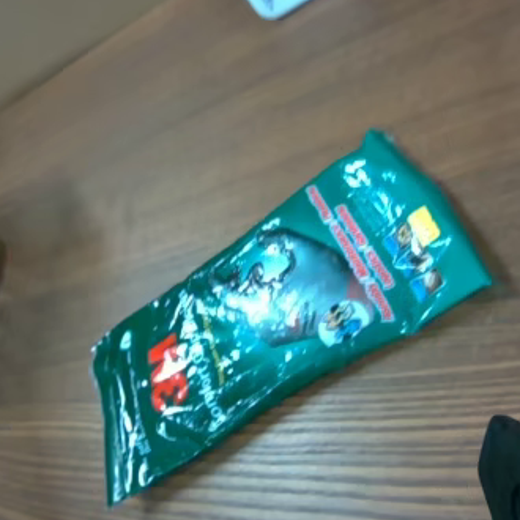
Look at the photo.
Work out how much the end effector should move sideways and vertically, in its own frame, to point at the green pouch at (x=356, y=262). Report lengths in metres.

The alignment correction needed for the green pouch at (x=356, y=262) in the tool frame is 0.074 metres right and 0.066 metres down.

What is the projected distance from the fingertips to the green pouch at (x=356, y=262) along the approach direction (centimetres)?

In the gripper's forward direction, the gap from the tips to the green pouch at (x=356, y=262) measures 21.4 centimetres.

